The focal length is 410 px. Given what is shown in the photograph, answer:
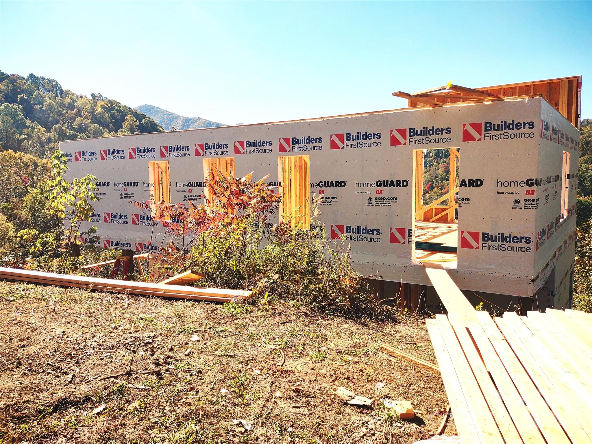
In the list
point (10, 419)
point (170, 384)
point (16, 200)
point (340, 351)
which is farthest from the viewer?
point (16, 200)

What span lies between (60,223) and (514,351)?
10.6 m

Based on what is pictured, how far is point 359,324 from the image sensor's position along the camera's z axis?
515 centimetres

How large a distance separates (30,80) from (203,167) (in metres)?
81.4

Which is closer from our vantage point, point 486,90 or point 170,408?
point 170,408

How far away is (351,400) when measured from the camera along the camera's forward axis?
323 centimetres

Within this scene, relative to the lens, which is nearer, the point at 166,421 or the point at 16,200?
the point at 166,421

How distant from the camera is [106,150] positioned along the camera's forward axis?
475 inches

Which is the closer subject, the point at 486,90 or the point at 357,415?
the point at 357,415

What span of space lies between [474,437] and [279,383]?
1.64 m

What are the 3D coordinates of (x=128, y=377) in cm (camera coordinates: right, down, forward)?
(-137, 127, 338)

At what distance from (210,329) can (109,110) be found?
70173 mm

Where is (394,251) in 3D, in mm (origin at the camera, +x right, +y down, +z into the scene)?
(1884, 556, 7887)

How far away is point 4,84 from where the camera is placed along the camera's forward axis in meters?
61.0

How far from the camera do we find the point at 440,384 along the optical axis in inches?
141

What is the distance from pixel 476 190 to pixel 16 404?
6.76m

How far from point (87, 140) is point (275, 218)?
6903 mm

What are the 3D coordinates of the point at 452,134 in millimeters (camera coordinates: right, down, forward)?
(2729, -1529, 7184)

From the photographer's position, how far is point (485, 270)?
7055mm

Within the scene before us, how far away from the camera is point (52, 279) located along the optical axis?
6.38 metres

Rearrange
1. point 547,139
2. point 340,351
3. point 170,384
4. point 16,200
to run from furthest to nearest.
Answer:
point 16,200
point 547,139
point 340,351
point 170,384

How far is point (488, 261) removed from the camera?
23.1 feet

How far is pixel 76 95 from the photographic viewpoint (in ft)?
241
